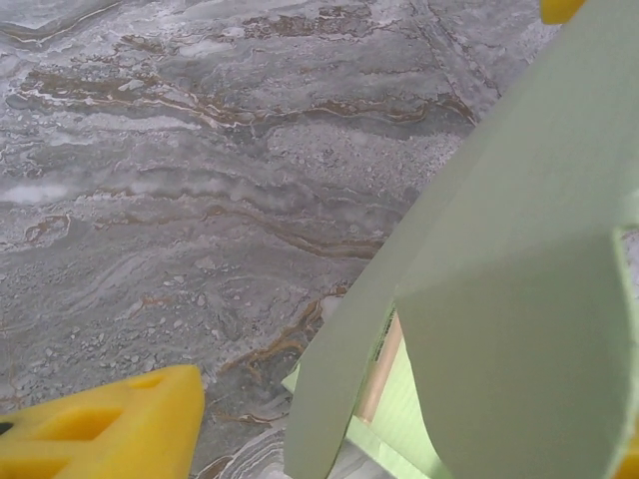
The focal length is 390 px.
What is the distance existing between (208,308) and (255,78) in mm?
175

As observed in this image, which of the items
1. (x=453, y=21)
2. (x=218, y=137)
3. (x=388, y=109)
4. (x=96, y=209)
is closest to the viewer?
(x=96, y=209)

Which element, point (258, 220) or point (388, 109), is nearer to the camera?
point (258, 220)

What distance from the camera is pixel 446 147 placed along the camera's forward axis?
11.31 inches

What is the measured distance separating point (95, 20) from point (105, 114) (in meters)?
0.09

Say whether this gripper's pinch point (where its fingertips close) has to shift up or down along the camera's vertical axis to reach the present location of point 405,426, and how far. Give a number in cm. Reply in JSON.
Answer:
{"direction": "down", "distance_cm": 5.6}

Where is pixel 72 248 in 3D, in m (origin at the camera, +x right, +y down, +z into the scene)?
(-0.133, 0.005, 0.205)

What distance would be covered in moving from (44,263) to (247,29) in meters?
0.23

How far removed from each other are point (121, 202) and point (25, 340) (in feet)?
0.27

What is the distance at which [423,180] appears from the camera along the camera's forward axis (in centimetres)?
26.9

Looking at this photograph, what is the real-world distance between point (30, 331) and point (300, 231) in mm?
143

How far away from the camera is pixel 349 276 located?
0.23 metres

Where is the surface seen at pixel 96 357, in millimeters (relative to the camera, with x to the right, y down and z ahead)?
(-107, 55, 183)

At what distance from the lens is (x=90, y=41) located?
0.902ft

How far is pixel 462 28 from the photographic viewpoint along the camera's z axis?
364 mm

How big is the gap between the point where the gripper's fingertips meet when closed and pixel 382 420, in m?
0.11

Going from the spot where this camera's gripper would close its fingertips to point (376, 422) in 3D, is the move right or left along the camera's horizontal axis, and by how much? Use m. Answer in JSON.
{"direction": "right", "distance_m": 0.024}

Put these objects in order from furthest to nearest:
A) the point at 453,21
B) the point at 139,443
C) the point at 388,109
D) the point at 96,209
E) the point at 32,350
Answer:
1. the point at 453,21
2. the point at 388,109
3. the point at 96,209
4. the point at 32,350
5. the point at 139,443

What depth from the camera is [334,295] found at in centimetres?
21.8

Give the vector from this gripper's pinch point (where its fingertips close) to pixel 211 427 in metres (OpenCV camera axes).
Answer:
(-0.053, 0.051, 0.085)

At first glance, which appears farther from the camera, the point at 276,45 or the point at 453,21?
the point at 453,21

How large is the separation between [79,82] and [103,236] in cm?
12.0

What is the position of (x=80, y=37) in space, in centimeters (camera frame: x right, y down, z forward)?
(-17.4, -14.4, 27.5)

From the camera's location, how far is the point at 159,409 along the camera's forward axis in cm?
7.2

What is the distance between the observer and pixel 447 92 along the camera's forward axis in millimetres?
317

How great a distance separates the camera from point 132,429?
0.06 m
